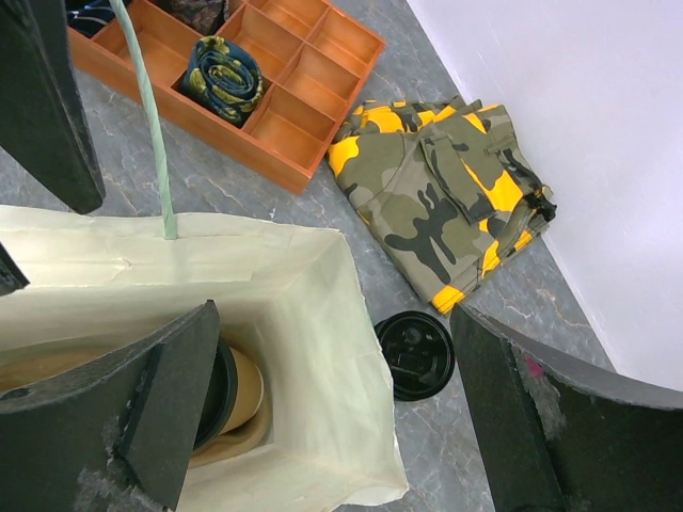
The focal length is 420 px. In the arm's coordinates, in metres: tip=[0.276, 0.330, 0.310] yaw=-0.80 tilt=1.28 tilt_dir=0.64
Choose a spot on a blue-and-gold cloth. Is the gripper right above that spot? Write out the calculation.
Blue-and-gold cloth: pixel (224, 79)
Spot straight below the gripper: (235, 376)
Offset right in the picture ≈ -0.035 m
Offset up in the picture ≈ 0.314 m
Picture right, in the arm's axes = (cos(yaw), sin(yaw)) = (cos(-0.80), sin(-0.80)) = (0.697, -0.717)
Picture up, in the arm's axes = (-sin(yaw), cos(yaw)) = (0.717, 0.697)
Move = offset right × picture right + offset up × picture up = -0.035 × (0.697, -0.717) + 0.314 × (0.717, 0.697) = (0.201, 0.244) m
Target = tip + move = (0.276, 0.330) + (0.201, 0.244) = (0.477, 0.574) m
Length of the move = √(0.201² + 0.244²) = 0.316 m
Lined up (within 0.02 m)? 0.316 ≥ 0.02, so no
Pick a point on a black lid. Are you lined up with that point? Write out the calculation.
Black lid: pixel (416, 344)
Spot straight below the gripper: (235, 376)
Offset right in the picture ≈ 0.196 m
Offset up in the picture ≈ 0.045 m
Picture right, in the arm's axes = (cos(yaw), sin(yaw)) = (cos(-0.80), sin(-0.80)) = (0.697, -0.717)
Picture up, in the arm's axes = (-sin(yaw), cos(yaw)) = (0.717, 0.697)
Move = offset right × picture right + offset up × picture up = 0.196 × (0.697, -0.717) + 0.045 × (0.717, 0.697) = (0.169, -0.109) m
Target = tip + move = (0.276, 0.330) + (0.169, -0.109) = (0.445, 0.221) m
Length of the move = √(0.169² + (-0.109)²) = 0.201 m
Lined up (within 0.02 m)? 0.201 ≥ 0.02, so no
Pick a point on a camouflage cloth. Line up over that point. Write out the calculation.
Camouflage cloth: pixel (444, 189)
Spot straight below the gripper: (235, 376)
Offset right in the picture ≈ 0.250 m
Offset up in the picture ≈ 0.245 m
Picture right, in the arm's axes = (cos(yaw), sin(yaw)) = (cos(-0.80), sin(-0.80)) = (0.697, -0.717)
Picture up, in the arm's axes = (-sin(yaw), cos(yaw)) = (0.717, 0.697)
Move = offset right × picture right + offset up × picture up = 0.250 × (0.697, -0.717) + 0.245 × (0.717, 0.697) = (0.350, -0.008) m
Target = tip + move = (0.276, 0.330) + (0.350, -0.008) = (0.626, 0.322) m
Length of the move = √(0.350² + (-0.008)²) = 0.350 m
Lined up to begin with (within 0.02 m)? 0.350 ≥ 0.02, so no
